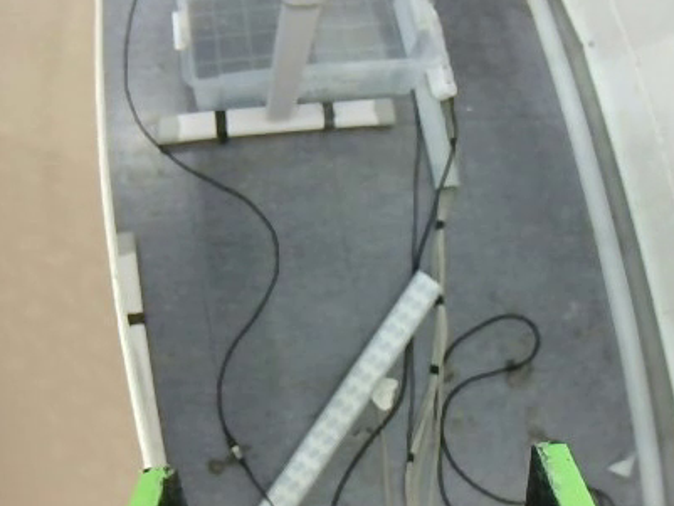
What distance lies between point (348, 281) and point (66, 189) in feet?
3.136

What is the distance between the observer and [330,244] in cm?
125.6

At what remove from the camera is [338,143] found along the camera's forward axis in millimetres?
1314

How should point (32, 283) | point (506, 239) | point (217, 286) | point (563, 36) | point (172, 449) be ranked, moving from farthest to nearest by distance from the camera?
point (563, 36) → point (506, 239) → point (217, 286) → point (172, 449) → point (32, 283)

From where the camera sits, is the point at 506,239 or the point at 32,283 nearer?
the point at 32,283

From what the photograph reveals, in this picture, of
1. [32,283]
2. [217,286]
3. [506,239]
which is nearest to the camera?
[32,283]

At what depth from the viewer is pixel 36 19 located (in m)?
0.329

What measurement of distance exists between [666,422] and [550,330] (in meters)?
0.356

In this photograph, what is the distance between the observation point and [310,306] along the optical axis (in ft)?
3.999

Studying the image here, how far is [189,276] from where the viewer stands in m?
1.198

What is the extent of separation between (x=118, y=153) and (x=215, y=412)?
575 millimetres

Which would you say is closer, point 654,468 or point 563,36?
point 654,468

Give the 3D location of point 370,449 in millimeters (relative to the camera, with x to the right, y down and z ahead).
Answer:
(63, 386, 1160)

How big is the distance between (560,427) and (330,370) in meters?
0.518

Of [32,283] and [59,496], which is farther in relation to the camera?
[32,283]

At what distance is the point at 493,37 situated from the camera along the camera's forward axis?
1.456m

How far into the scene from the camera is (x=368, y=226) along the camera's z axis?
127.8 cm

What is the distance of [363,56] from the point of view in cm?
136.9

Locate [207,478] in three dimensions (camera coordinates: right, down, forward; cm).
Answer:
(-25.5, 42.7, 110.7)

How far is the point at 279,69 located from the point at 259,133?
0.238m

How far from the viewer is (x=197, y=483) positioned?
110.3 centimetres

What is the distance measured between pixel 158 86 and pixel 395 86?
0.518 meters

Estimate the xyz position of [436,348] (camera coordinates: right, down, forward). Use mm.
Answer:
(202, 195, 1230)
